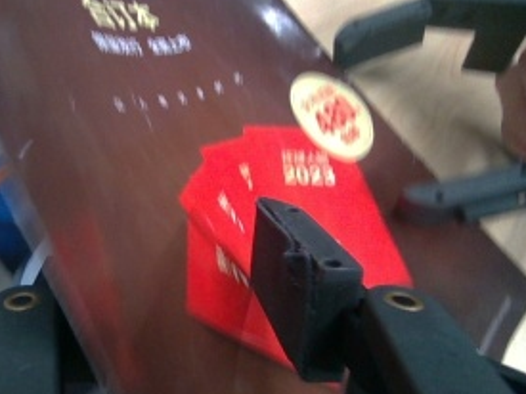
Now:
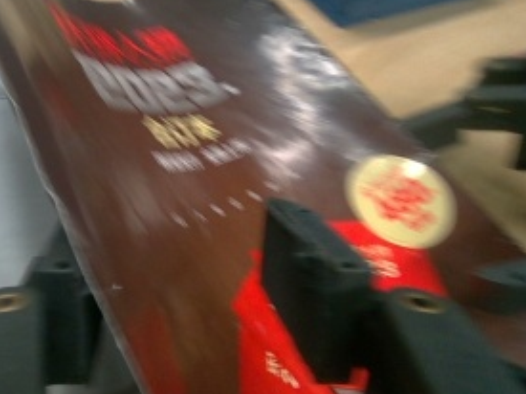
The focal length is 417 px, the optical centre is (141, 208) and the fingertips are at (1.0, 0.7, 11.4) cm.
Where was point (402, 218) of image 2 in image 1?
[334, 132]
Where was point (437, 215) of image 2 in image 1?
[359, 130]
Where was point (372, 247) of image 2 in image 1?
[312, 156]
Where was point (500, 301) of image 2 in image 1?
[420, 216]
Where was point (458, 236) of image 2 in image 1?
[377, 151]
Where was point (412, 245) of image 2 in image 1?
[344, 158]
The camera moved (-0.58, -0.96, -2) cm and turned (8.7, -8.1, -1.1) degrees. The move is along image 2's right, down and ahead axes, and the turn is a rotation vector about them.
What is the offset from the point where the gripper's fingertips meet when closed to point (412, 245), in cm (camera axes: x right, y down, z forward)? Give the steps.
Match in image 1: (344, 158)
Lens distortion: small
Without the rotation = (344, 158) rotated by (-8.7, 8.1, 1.1) degrees = (422, 225)
Disparity in y = 225 - 245 = -20 px
Pixels from centre = 225 - 208 = 17 px
Depth = (focal length * move down - pixels from centre * move ahead) / disparity = (417 * (-0.96) - 17 * (-2)) / (-20) = (-400.32 - (-34)) / (-20) = -366.32 / (-20) = 18.3 cm
Right of the camera = (x - centre x) * depth / focal length = (412 - 141) * 18.3 / 417 = 11.9 cm
Down from the camera = (y - centre y) * depth / focal length = (245 - 208) * 18.3 / 417 = 1.6 cm
From the fingertips = (right, down, depth) - fingertips = (11.9, 1.6, 18.3) - (1.0, 0.7, 11.4) = (10.9, 0.9, 6.9) cm
Would the fingertips close on that exact spot? no
